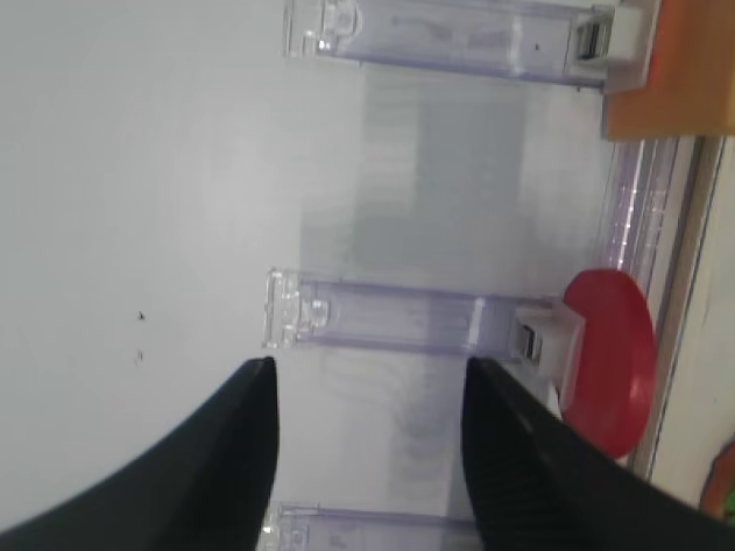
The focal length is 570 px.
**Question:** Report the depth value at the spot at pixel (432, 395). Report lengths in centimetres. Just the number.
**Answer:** 30.8

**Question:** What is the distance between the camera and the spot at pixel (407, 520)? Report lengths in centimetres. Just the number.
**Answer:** 32.3

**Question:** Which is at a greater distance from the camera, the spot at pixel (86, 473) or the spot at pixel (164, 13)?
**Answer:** spot at pixel (86, 473)

